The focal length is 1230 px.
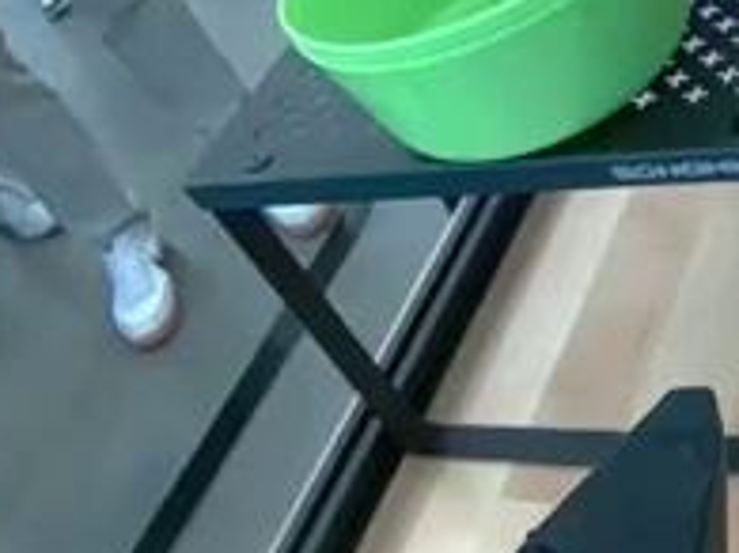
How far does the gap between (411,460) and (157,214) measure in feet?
6.81

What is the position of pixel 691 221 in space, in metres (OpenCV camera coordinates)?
(0.139, -0.024, 0.520)

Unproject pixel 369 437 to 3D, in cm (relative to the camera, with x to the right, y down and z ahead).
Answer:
(0.2, 6.4, 50.5)

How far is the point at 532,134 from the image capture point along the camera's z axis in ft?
1.10

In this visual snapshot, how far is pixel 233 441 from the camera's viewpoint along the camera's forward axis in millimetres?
1975

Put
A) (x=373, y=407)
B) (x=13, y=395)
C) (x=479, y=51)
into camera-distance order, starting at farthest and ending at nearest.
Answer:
(x=13, y=395) > (x=373, y=407) > (x=479, y=51)

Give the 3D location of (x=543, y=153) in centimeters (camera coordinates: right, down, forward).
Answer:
(4.8, -3.4, 34.0)

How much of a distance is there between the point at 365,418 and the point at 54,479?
171.5cm

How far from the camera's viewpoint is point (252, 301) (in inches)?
87.30

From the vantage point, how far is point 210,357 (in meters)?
2.16

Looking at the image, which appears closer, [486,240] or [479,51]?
[479,51]

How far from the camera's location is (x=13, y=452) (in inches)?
88.57

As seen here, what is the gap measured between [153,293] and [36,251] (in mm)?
545

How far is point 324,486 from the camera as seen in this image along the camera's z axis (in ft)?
1.64

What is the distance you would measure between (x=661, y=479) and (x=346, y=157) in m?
0.31

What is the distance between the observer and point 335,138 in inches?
15.86

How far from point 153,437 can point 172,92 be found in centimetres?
59.5

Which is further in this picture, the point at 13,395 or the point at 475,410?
the point at 13,395

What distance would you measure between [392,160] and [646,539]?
0.30m

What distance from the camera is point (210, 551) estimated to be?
1.83 meters

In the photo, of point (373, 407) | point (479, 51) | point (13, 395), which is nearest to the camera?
point (479, 51)

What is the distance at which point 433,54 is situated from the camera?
12.16 inches

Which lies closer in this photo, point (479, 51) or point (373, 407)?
point (479, 51)
